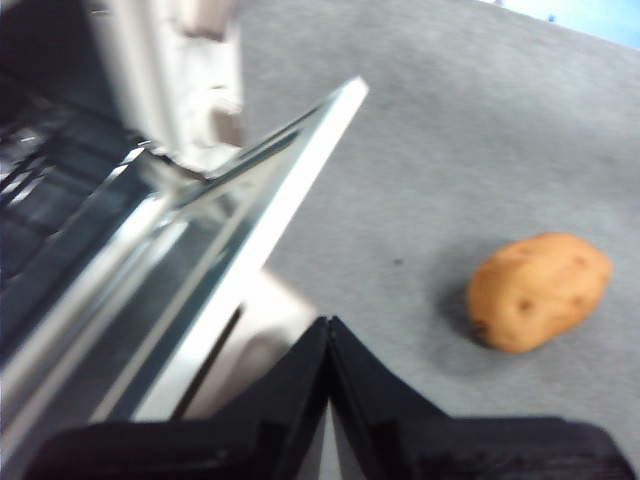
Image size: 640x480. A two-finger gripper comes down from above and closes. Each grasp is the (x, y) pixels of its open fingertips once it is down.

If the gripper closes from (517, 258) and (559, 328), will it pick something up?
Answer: No

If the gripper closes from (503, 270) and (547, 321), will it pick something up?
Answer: No

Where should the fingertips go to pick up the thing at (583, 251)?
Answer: [[490, 242], [575, 348]]

